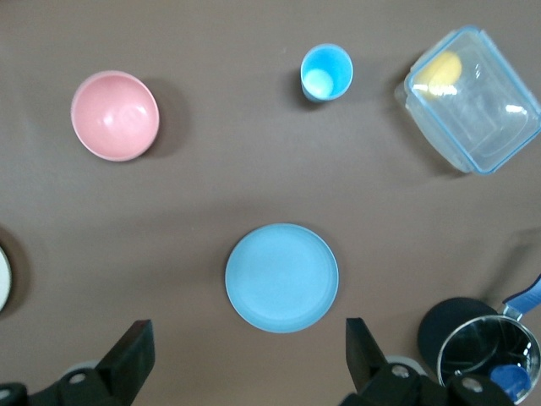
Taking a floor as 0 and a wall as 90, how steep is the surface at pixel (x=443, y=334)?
89 deg.

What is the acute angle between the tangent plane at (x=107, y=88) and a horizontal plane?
39 deg.

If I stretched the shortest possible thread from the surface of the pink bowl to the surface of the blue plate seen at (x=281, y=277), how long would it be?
22.4 cm.

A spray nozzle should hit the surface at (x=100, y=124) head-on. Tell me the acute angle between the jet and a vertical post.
31 deg.

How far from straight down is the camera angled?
7 deg.

